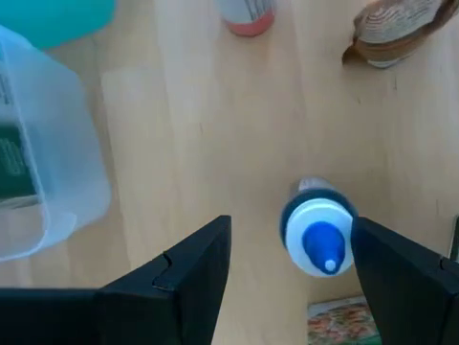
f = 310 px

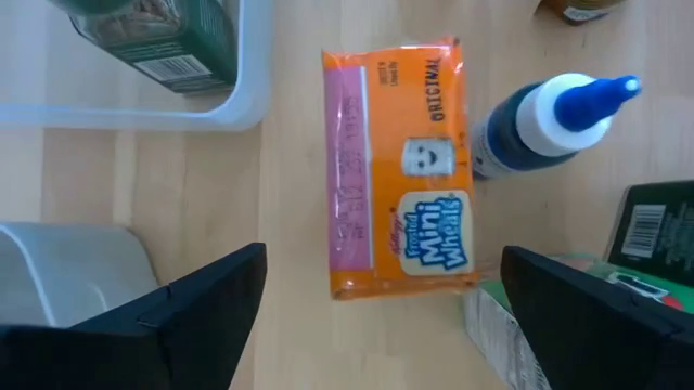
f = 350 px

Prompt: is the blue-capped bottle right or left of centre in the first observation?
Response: Right

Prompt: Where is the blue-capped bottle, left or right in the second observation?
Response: Right

